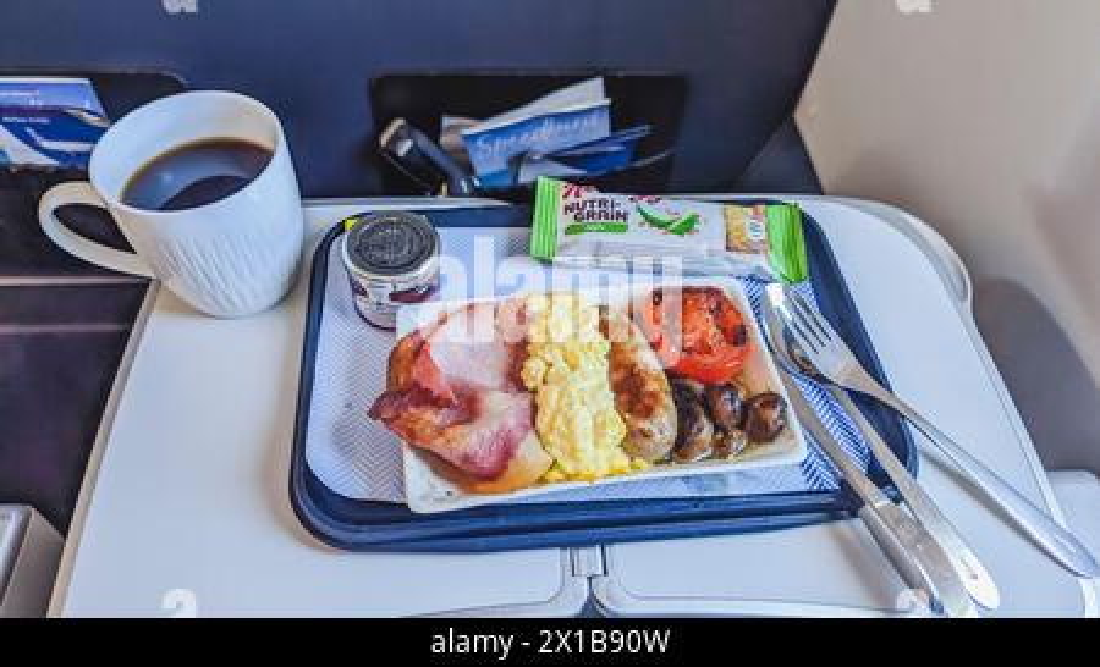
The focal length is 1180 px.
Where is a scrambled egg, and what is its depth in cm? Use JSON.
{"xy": [573, 389], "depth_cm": 55.2}
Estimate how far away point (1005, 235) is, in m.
0.68
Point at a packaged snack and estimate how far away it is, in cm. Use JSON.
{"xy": [668, 233], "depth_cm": 61.9}
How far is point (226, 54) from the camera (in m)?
0.72
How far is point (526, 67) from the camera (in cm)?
75.1
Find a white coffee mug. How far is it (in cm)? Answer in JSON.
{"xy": [199, 235], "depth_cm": 54.9}
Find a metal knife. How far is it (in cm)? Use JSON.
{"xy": [891, 524], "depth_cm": 54.0}
